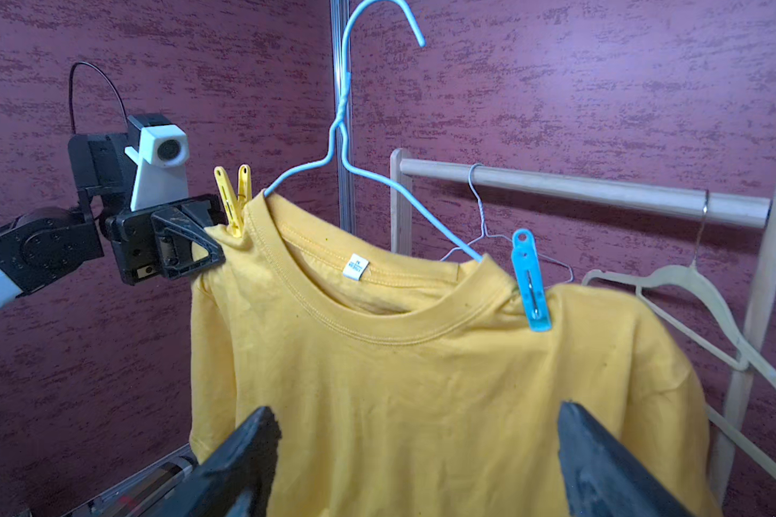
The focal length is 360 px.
the light blue clothespin located at (x=531, y=281) fingertip range ... 5.3 in
